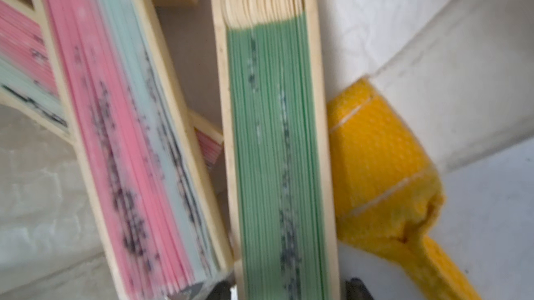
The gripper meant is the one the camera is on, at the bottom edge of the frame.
Operator: Estimate the distance between the camera and the slim light-bamboo folding fan located at (x=264, y=12).
[A] 5.5 inches [B] 3.1 inches [C] 1.8 inches
Robot: [B] 3.1 inches
Operator: Does the hand have to go higher or lower in its camera image to point at the slim light-bamboo folding fan located at (x=264, y=12)?
[A] down [B] up
Robot: [B] up
Operator: Relative to the gripper, how far over to the left or right is the slim light-bamboo folding fan located at (x=264, y=12)? [inches]
Robot: 0.3 inches to the left
